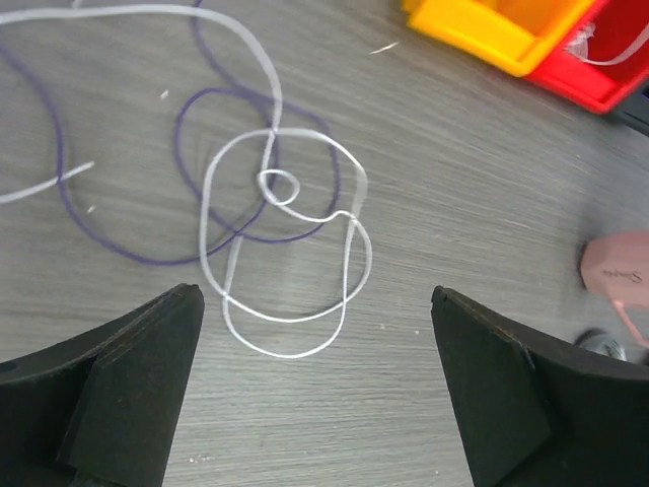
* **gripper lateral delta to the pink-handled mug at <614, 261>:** Right by 283 mm.
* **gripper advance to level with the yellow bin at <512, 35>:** 218 mm.
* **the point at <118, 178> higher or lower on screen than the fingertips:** Higher.
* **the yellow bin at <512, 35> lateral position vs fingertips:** Right by 141 mm.
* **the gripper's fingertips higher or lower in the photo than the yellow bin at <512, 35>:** Lower.
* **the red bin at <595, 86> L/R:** Right.
